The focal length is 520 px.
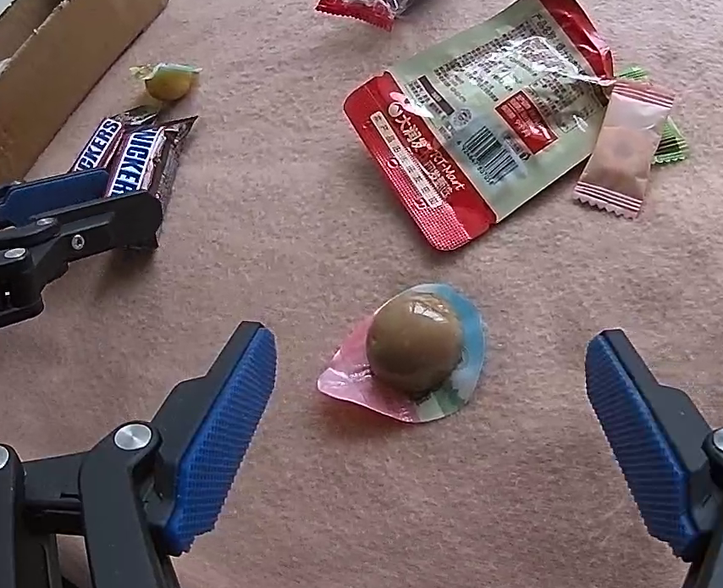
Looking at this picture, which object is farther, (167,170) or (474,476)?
(167,170)

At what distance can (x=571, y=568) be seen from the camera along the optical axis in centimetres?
11.2

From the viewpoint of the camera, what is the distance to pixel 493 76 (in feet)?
0.551

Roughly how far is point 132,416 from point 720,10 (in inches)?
11.52

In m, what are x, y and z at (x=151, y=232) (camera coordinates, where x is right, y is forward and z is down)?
(-0.081, 0.189, -0.021)

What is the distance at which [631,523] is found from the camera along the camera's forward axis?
4.34 inches

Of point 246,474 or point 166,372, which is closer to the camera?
point 246,474

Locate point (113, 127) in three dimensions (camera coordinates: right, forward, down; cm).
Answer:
(-13.1, 24.0, -8.0)

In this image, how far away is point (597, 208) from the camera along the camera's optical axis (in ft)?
0.489

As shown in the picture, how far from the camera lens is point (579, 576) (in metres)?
0.110

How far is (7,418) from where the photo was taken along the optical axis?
0.660 ft

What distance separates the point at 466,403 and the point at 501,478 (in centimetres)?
2.3

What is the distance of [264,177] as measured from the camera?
8.08 inches

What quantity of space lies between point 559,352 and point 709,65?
0.130 metres

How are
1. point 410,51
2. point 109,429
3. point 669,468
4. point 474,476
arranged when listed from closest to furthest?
point 669,468 → point 474,476 → point 109,429 → point 410,51

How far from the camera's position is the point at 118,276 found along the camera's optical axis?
0.211 metres

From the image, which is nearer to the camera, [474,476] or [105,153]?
[474,476]

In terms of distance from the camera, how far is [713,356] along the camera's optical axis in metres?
0.117

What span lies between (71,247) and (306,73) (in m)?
0.136

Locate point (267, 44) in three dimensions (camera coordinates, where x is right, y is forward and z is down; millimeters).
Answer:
(-53, 252, -130)

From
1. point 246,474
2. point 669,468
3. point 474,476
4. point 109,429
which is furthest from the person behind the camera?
point 109,429

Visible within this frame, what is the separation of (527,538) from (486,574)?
14mm

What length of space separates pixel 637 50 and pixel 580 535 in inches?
6.97
